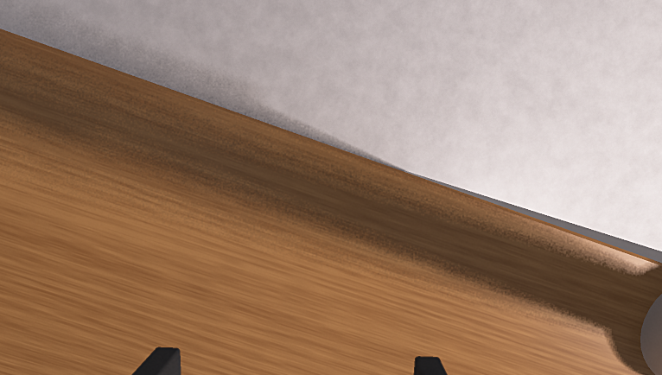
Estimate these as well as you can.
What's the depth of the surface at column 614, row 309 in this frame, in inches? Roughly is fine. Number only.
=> 8
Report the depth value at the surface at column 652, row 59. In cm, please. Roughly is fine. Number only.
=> 108
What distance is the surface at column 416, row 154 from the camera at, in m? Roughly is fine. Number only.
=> 1.14
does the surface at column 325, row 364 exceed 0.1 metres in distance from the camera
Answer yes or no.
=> Yes
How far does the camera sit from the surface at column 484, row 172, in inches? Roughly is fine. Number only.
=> 45
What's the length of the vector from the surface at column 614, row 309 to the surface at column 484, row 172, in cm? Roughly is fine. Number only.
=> 101
